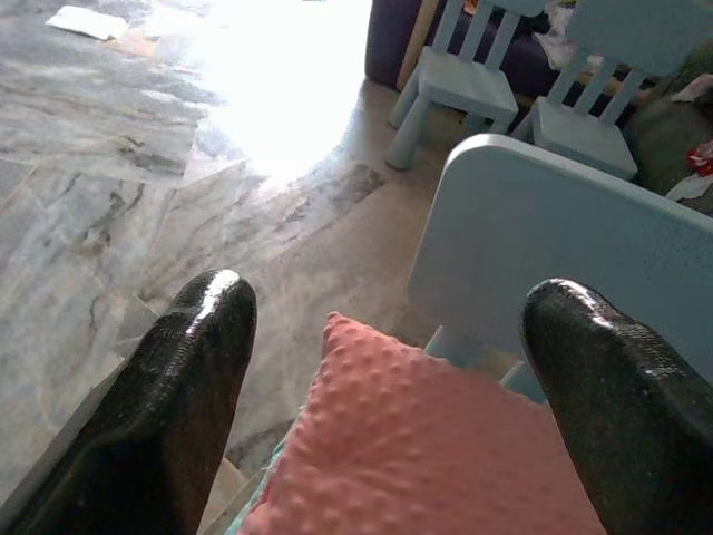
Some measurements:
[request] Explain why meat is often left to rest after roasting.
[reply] Resting lets the juices redistribute, so less liquid runs out when the meat is cut.
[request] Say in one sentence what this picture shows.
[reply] A pink, bumpy-textured pillow lies between two dark gripper fingers, beside the backrest of a pale blue-grey chair on a marble-look floor.
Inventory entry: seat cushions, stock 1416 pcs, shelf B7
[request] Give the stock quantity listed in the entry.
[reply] 1416 pcs
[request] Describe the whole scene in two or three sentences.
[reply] Two shiny dark gripper fingers reach in from the bottom corners, with a pink dotted pillow and a pale blue-grey chair back between them. Two more chairs of the same colour stand near the top right, in front of dark furniture with some cloth on it. The floor is grey and beige with a marble pattern, and bright light reflects off it.
[request] Find the depth of the spot at x=70, y=291. Report lengths in centimeters. No need to be exact. Say it as you would aloud.
[reply] Eighty-eight centimetres.
[request] The spot at x=377, y=270 and the pillow at x=423, y=435: which of them is farther from the lens?
[reply] The spot at x=377, y=270.
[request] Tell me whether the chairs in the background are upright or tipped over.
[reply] Upright
[request] Can you tell how far the spot at x=193, y=382 is from the camera? Report lengths in centimeters. No need to be exact. Say it as you would aloud.
[reply] Seven centimetres.
